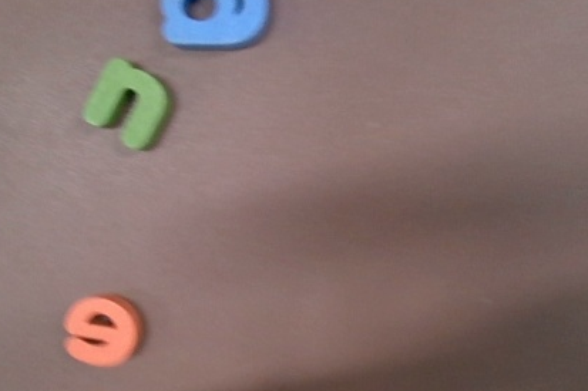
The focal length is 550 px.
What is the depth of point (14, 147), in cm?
19.3
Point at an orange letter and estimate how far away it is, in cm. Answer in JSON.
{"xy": [101, 324], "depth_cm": 19.9}
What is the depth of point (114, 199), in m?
0.196
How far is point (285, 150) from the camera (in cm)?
19.1
